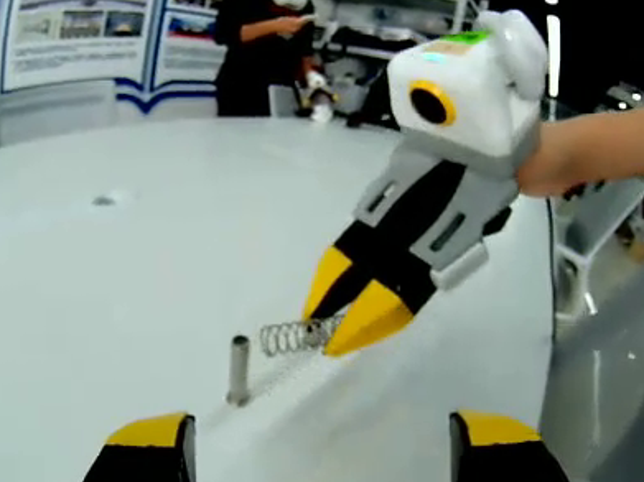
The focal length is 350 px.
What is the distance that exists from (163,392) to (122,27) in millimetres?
2243

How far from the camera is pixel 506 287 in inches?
17.79

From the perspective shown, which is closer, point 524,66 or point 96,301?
point 524,66

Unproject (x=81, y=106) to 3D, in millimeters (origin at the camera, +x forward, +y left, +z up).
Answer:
(801, 710, 410)

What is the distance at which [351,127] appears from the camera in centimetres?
158.9

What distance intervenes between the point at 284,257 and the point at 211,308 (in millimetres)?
128

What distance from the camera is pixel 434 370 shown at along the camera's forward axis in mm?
285

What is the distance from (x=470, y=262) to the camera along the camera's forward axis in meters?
0.163

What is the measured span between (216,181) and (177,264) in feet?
0.918

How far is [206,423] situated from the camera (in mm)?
200

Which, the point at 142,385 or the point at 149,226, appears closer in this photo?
the point at 142,385

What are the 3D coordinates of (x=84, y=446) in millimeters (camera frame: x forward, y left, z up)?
(154, 150, -129)

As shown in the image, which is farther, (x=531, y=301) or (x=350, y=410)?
(x=531, y=301)

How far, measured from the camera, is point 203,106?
2.346 m

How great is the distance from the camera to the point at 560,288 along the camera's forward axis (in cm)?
108.4

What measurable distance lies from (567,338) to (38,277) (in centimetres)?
59.8

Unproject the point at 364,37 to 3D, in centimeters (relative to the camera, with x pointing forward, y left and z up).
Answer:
(230.0, -32.6, 154.3)

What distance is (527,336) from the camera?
353 millimetres

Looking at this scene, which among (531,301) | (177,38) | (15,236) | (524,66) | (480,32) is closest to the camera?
(524,66)

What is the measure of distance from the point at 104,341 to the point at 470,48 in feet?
1.041

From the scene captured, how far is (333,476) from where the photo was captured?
18.4cm

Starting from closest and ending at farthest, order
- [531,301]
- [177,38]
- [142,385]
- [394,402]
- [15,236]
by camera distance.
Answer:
[142,385] → [394,402] → [15,236] → [531,301] → [177,38]

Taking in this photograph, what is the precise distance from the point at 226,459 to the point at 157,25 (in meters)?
2.399
